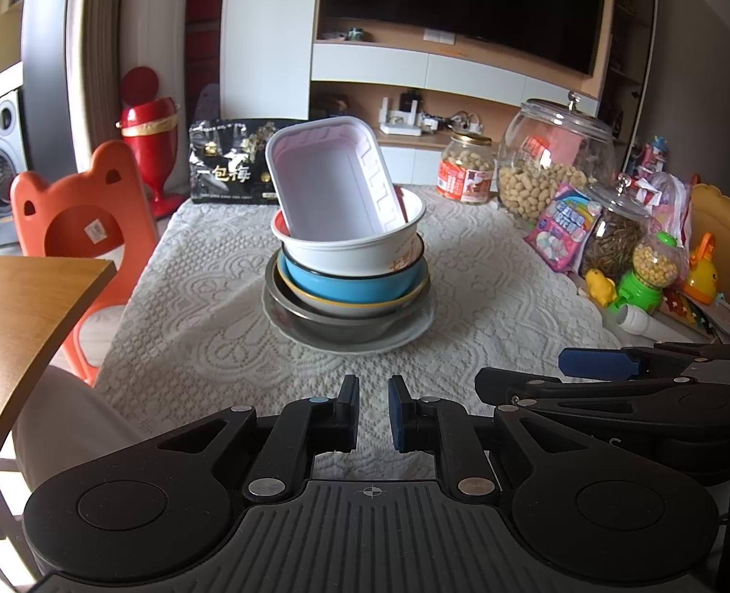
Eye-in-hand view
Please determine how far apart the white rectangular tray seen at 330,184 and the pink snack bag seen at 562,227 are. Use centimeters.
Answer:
41.0cm
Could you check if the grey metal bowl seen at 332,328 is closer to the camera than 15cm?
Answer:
no
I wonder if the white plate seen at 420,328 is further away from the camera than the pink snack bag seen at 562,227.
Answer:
no
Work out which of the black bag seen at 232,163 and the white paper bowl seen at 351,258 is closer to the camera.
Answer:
the white paper bowl
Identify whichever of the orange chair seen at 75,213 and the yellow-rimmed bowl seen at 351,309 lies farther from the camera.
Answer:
the orange chair
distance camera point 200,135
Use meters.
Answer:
0.560m
